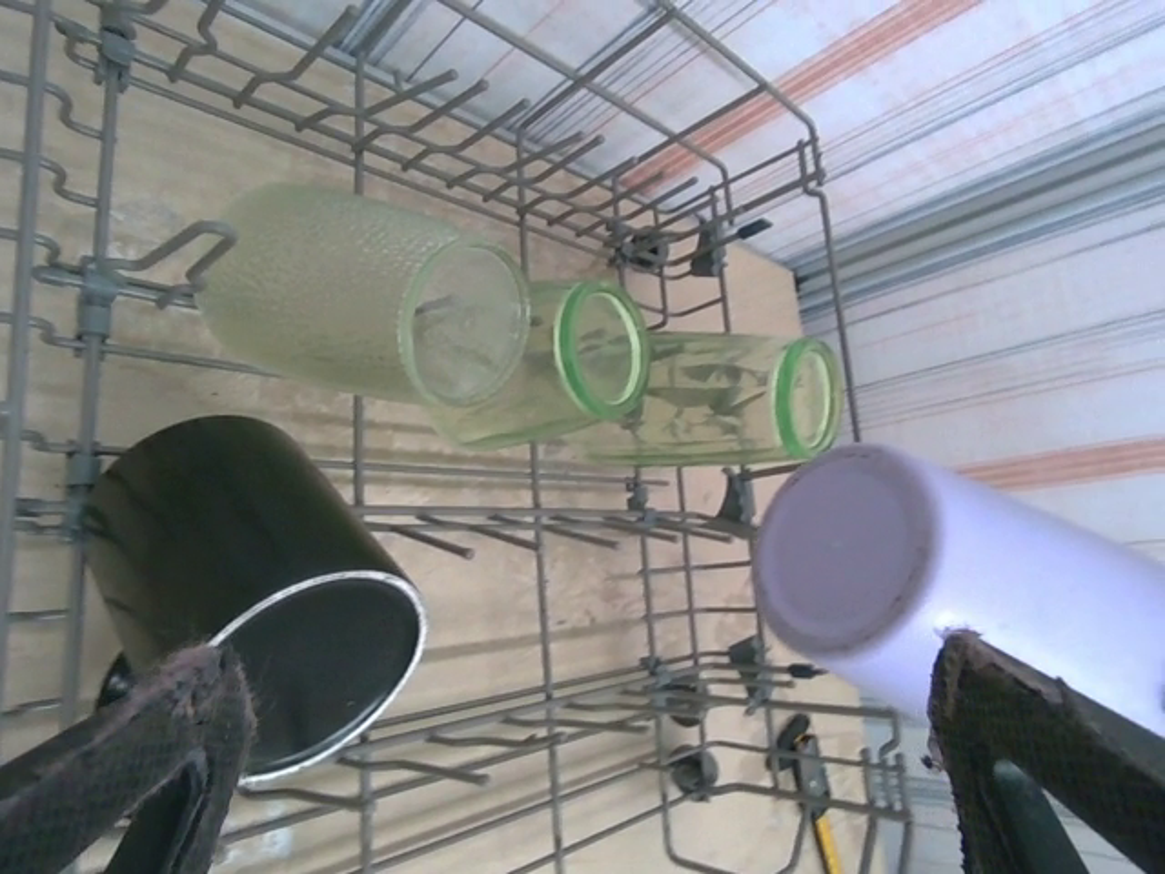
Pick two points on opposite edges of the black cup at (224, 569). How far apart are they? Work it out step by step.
Physical size ≈ 12.3 cm
Edge pixels: (128, 450), (357, 733)
Size in the image = √((357 − 128)² + (733 − 450)²) = 364 px
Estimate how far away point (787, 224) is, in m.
0.721
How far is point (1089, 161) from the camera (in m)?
0.623
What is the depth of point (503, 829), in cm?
38.2
